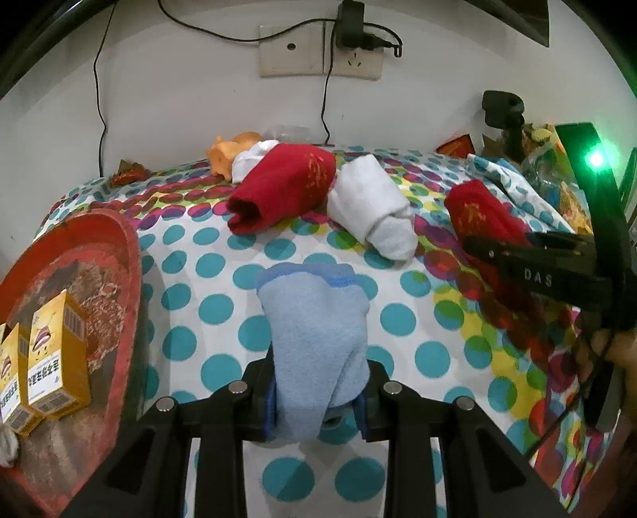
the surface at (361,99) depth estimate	0.287 m
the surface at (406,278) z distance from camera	0.169 m
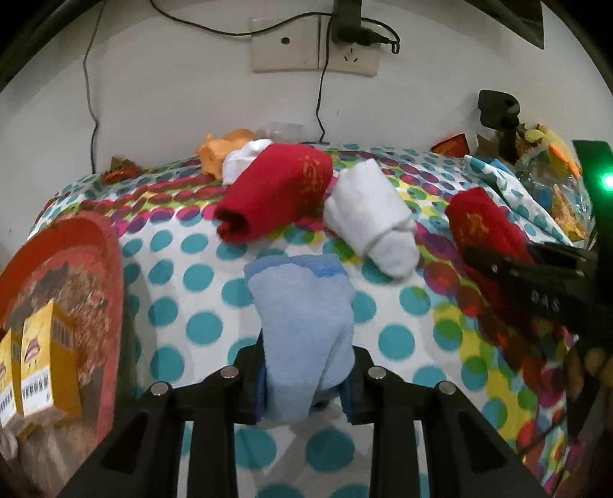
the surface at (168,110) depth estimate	0.235 m
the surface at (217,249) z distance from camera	0.174 m
